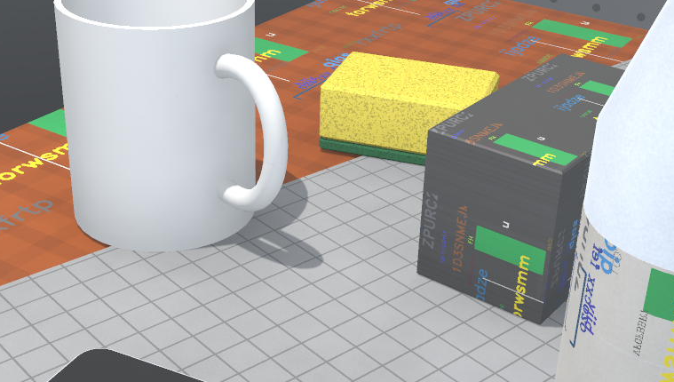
Operator: How far is it from the box located at (x=513, y=187) over to the mug located at (x=165, y=108)? In inches, please.
Robot: 5.8 inches
Operator: depth check: the box located at (x=513, y=187) vs the sponge located at (x=394, y=104), which is farther
Robot: The sponge
Operator: distance camera the mug located at (x=165, y=108)
In inches, please.
Robot: 17.0 inches
